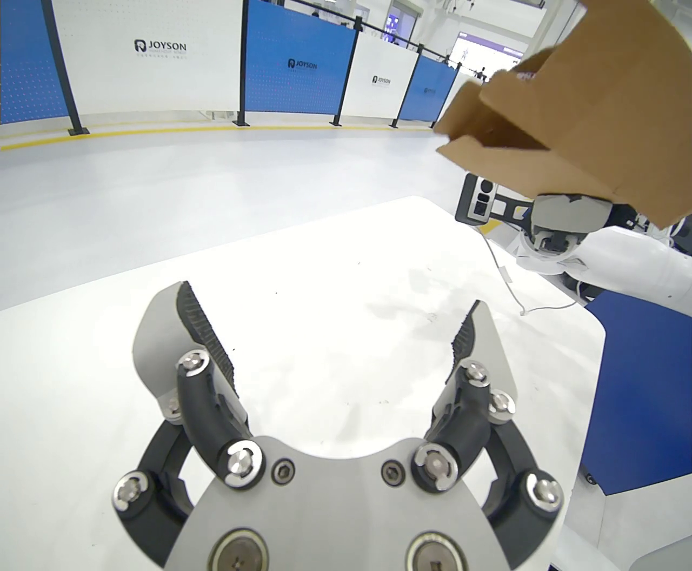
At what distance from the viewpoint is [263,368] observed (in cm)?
31.1

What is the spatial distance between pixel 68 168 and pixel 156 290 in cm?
209.4

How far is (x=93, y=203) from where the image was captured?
1.412 m

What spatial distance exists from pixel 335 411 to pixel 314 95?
3.693 metres

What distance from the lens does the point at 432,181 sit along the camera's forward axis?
9.764 ft

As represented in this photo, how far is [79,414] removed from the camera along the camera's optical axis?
0.229m

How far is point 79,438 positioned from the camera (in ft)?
0.710

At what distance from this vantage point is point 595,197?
20.4cm

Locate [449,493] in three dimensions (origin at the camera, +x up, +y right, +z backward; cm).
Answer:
(-4.5, 2.5, -5.6)

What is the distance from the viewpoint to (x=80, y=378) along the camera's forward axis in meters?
0.250

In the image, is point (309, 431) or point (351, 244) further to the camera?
point (351, 244)

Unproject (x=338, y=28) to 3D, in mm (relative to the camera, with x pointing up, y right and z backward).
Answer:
(2859, 13, -2634)

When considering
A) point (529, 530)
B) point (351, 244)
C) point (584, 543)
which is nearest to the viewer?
point (529, 530)

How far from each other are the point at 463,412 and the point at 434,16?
22.880ft

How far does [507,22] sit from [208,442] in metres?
7.418

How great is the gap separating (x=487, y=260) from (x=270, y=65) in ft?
10.133

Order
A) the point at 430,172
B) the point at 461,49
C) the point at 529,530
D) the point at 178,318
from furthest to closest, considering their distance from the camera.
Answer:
1. the point at 461,49
2. the point at 430,172
3. the point at 178,318
4. the point at 529,530

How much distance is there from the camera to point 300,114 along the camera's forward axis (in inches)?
130.39

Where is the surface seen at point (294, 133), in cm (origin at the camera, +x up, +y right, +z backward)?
(182.3, -48.1, -291.7)

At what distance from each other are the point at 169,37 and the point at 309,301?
279.1 centimetres

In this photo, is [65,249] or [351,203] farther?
[351,203]

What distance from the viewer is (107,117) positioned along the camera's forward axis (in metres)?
1.997

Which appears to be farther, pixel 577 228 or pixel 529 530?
pixel 577 228
